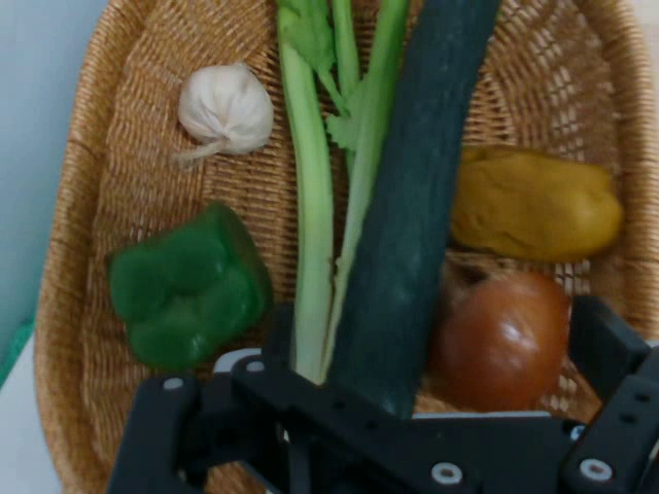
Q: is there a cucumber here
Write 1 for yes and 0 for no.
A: 1
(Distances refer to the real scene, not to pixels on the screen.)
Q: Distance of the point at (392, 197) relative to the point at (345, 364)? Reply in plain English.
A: The straight-line distance between the point at (345, 364) and the point at (392, 197) is 71 mm.
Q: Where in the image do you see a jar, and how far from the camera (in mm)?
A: I'd need a view that shows the jar, and this one doesn't.
